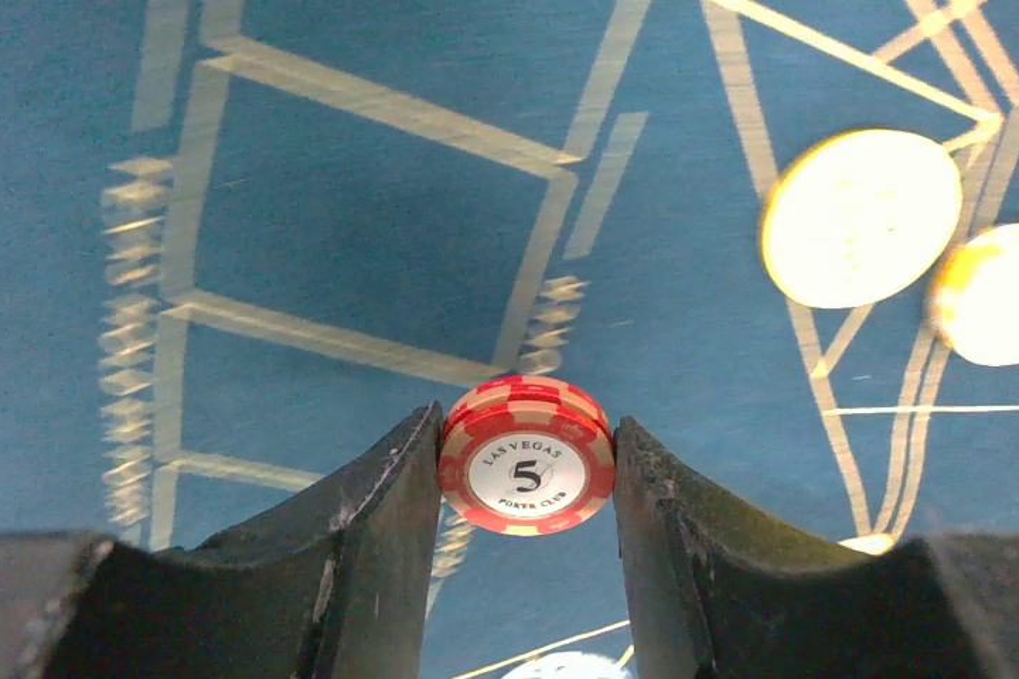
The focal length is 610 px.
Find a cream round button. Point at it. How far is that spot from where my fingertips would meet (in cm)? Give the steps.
Where the fingertips would meet: pixel (525, 418), depth: about 14.9 cm
Cream round button: pixel (865, 204), depth: about 16.6 cm
Forward = object depth - fingertip depth = 16.6 - 14.9 = 1.7 cm
Right of the fingertips: about 9.2 cm
Down from the fingertips: about -5.6 cm
Distance = sqrt(forward^2 + right^2 + down^2) = sqrt(1.7^2 + 9.2^2 + (-5.6)^2) = 10.9 cm
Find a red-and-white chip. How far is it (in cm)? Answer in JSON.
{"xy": [527, 470], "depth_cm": 13.7}
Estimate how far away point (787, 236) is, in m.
0.17
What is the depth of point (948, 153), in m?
0.16
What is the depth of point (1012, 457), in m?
0.22
